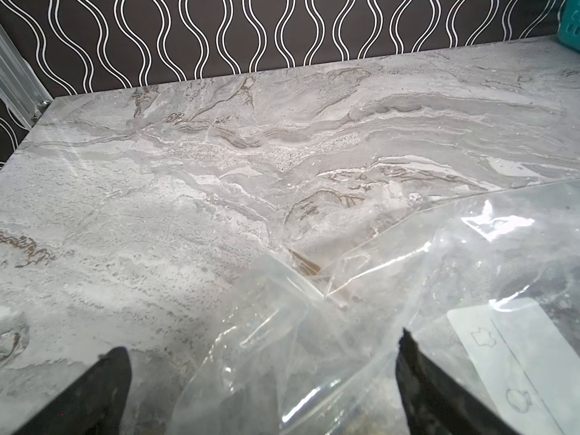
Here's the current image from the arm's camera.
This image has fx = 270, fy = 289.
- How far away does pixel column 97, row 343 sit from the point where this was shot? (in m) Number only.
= 0.153
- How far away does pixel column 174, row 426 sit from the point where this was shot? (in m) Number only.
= 0.131
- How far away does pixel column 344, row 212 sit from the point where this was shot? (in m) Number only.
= 0.213
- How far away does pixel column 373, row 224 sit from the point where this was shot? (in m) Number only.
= 0.206
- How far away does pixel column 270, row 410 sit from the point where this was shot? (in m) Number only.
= 0.137
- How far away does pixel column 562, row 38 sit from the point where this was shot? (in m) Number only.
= 0.370
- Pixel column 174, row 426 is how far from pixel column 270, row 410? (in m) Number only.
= 0.047
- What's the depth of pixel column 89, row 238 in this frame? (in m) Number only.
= 0.197
